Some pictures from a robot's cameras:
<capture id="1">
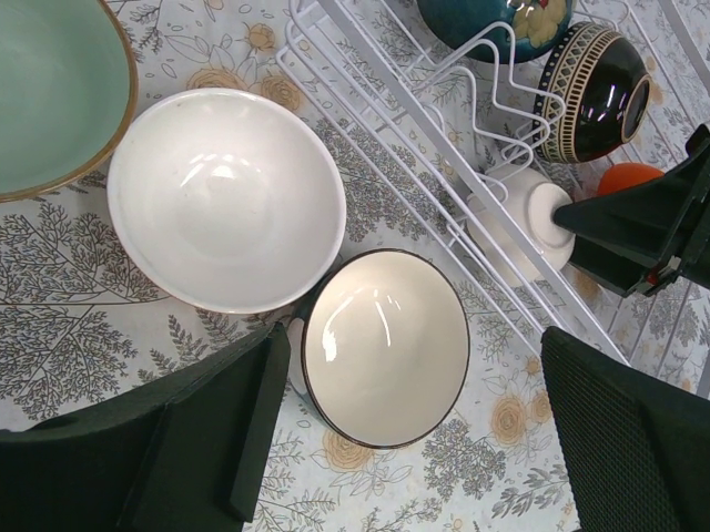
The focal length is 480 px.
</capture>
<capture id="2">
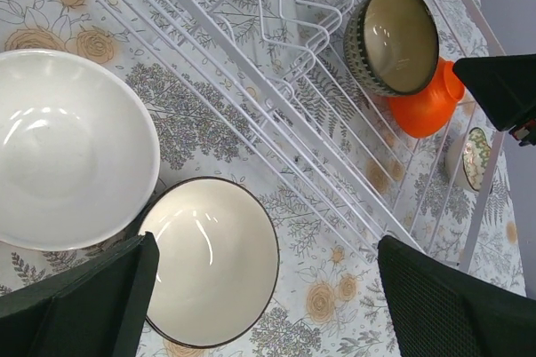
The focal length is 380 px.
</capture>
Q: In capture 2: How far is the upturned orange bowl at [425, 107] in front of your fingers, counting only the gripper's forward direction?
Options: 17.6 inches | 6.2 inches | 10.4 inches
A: 10.4 inches
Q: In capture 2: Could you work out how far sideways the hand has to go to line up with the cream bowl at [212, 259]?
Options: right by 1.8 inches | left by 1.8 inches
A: left by 1.8 inches
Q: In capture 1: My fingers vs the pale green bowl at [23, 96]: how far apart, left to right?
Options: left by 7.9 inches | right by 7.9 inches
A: left by 7.9 inches
